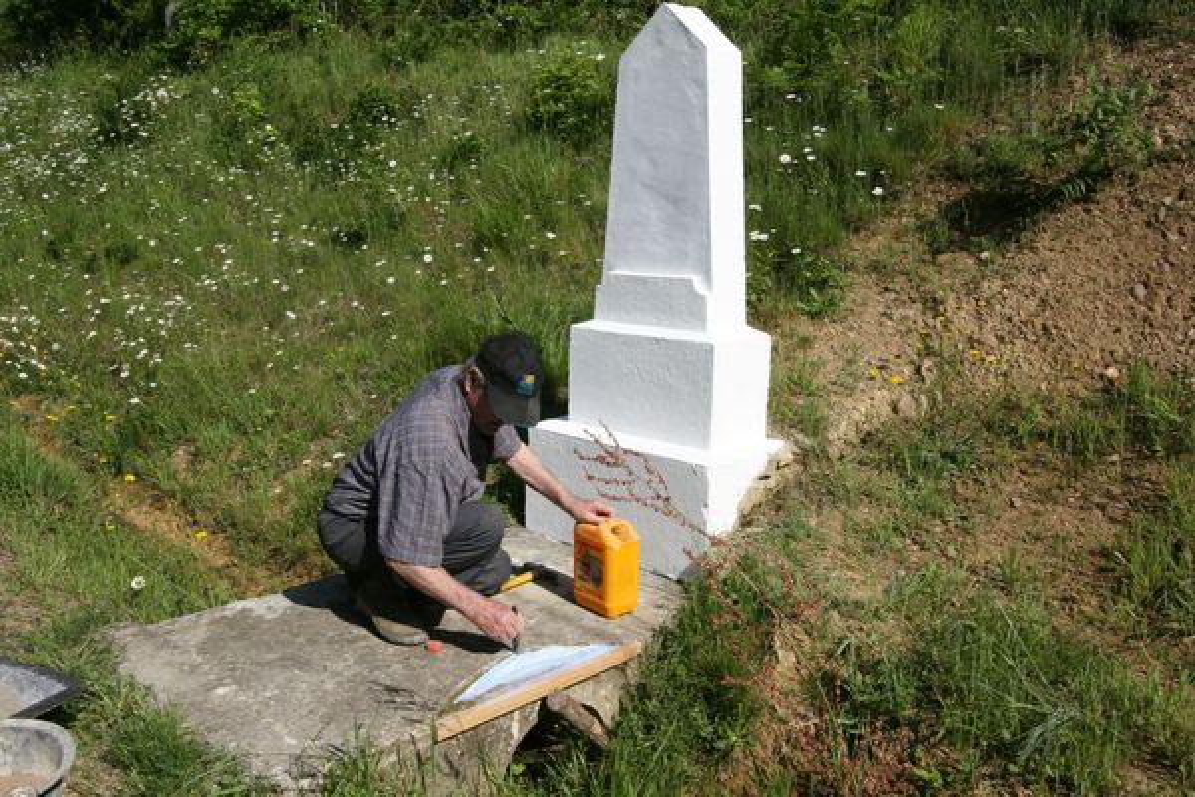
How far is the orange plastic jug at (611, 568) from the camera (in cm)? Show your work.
Edge pixels: (606, 517), (607, 618)
Physical size ≈ 36.6 cm
Size in pixels = √((607 − 606)² + (618 − 517)²) = 101 px
Focal length ≈ 1080 px
Distance from the camera = focal length × physical size / size in pixels = 1080 × 36.6 / 101 = 391.4 cm
